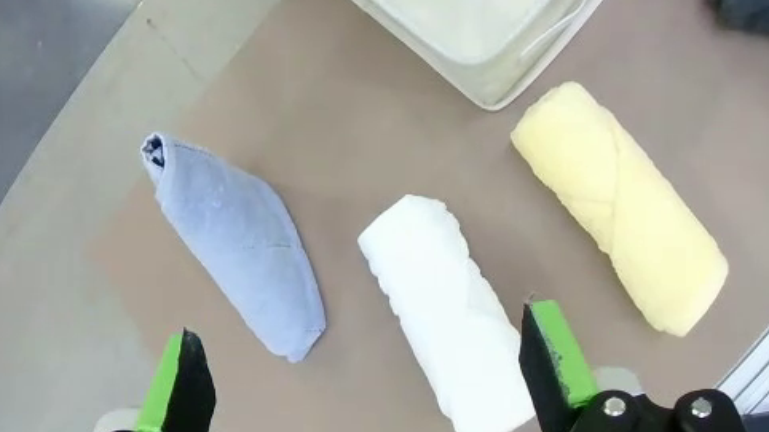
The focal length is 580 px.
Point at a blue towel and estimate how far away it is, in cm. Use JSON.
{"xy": [224, 211], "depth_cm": 48.1}
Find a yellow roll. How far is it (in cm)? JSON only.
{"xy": [670, 263], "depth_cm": 37.5}
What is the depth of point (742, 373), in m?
0.50
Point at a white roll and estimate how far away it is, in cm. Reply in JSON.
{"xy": [465, 341], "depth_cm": 43.9}
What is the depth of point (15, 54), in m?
2.21
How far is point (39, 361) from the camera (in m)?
1.94
